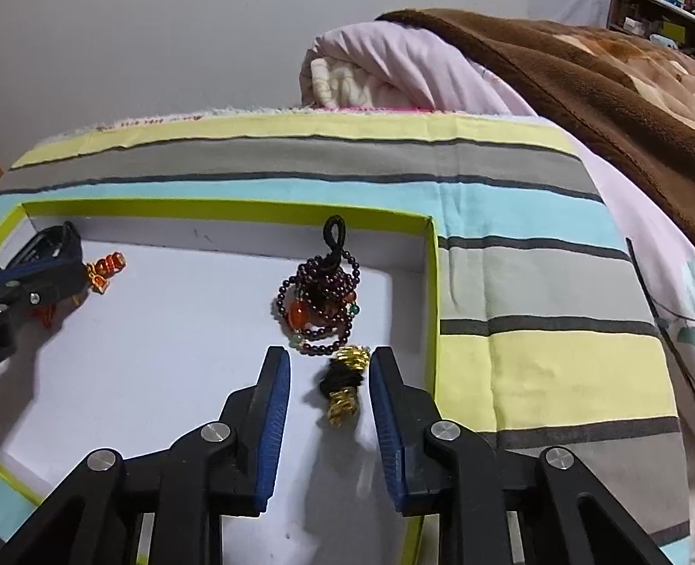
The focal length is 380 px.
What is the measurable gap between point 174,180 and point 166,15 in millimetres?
988

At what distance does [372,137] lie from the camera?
258 mm

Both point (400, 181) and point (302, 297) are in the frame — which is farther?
point (400, 181)

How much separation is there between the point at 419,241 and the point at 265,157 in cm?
13.9

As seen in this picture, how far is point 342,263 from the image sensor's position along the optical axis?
17.3 centimetres

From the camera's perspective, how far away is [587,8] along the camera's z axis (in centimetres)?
125.1

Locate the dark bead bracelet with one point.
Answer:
[320, 297]

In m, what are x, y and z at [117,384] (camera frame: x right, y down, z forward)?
(-0.101, 0.047, 0.143)

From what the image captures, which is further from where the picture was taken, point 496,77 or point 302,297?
point 496,77

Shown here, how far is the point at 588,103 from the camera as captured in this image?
36.6 cm

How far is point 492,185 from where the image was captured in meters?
0.215

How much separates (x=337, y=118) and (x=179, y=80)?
100.2cm

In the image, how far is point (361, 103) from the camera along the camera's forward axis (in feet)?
1.548

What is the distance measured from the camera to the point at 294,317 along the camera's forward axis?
15.5 centimetres

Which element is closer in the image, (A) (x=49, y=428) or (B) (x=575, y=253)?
(A) (x=49, y=428)

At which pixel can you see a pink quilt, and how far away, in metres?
(392, 65), 0.428 metres

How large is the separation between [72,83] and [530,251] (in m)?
1.278

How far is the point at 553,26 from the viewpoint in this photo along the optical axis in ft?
1.735

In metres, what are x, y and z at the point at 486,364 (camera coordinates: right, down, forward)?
(0.056, 0.034, 0.145)
